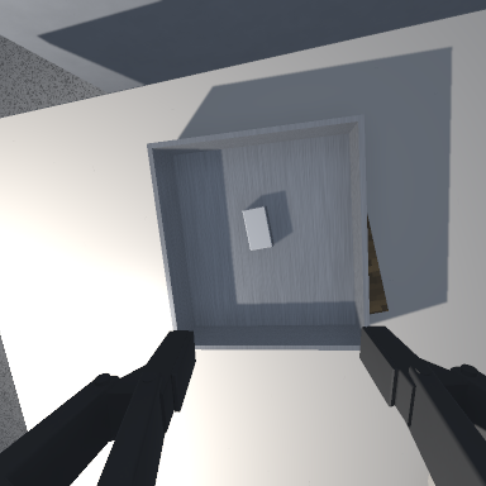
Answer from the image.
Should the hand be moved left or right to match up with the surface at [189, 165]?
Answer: It's left for the surface at [189, 165].
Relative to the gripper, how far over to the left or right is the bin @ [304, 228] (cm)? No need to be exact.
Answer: Best guess: 7 centimeters to the right.
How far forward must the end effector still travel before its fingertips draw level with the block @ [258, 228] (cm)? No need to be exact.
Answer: Roughly 29 centimeters.
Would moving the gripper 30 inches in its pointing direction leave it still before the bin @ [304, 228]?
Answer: no
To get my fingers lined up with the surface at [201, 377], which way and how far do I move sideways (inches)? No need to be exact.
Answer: Estimate: 4 inches to the left.
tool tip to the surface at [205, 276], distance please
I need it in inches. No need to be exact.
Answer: I'd put it at 14 inches.
